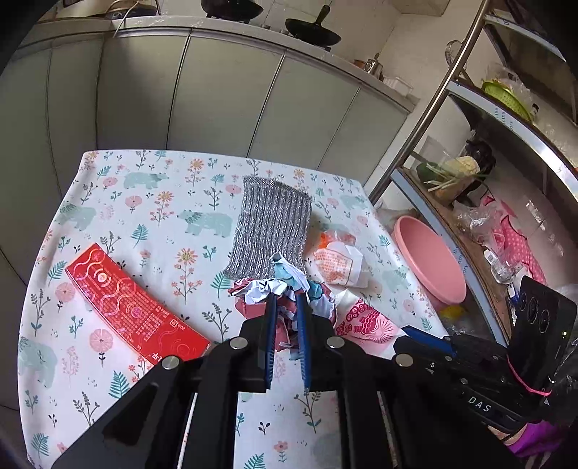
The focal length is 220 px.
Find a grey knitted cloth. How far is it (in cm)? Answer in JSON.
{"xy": [271, 227], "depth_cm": 24.8}
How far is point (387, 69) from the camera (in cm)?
103.0
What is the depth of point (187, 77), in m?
0.624
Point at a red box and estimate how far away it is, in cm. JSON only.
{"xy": [134, 314], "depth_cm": 12.6}
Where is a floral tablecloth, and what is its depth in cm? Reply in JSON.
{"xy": [145, 217], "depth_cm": 21.1}
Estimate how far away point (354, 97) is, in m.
0.860
